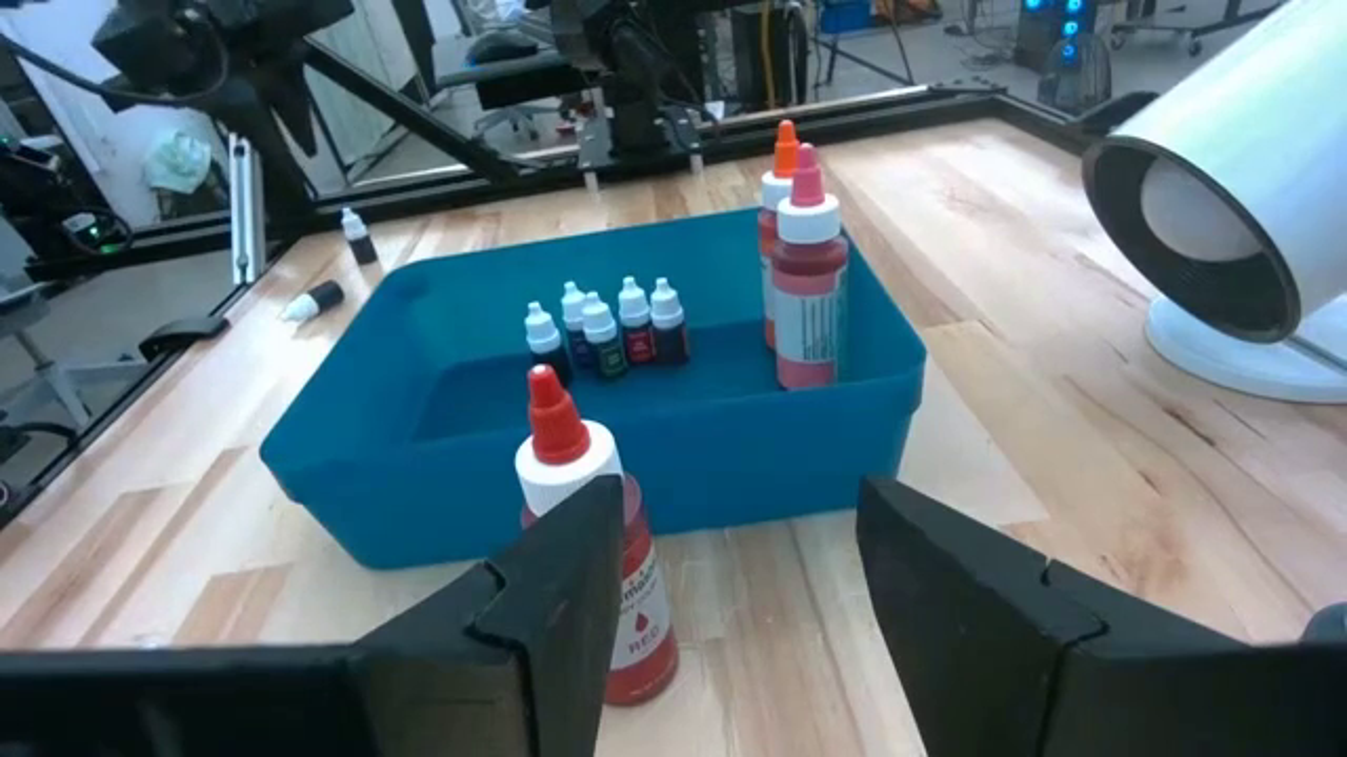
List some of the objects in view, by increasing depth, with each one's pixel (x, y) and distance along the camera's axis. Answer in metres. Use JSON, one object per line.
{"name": "red bottle", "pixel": [565, 451], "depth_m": 0.176}
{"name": "white desk lamp", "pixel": [1228, 192], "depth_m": 0.241}
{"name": "red bottle", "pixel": [811, 251], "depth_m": 0.301}
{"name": "red bottle", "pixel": [775, 183], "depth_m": 0.331}
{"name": "blue plastic bin", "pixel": [405, 440], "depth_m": 0.357}
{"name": "small dropper bottle", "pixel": [546, 343], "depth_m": 0.367}
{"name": "small dropper bottle", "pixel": [600, 329], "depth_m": 0.368}
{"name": "small dropper bottle", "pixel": [573, 303], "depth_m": 0.370}
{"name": "red bottle", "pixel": [634, 308], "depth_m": 0.375}
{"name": "small dropper bottle", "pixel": [672, 345], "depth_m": 0.380}
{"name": "office chair", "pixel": [24, 305], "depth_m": 0.546}
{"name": "small dropper bottle", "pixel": [363, 247], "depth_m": 0.605}
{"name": "black computer tower", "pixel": [750, 70], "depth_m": 1.660}

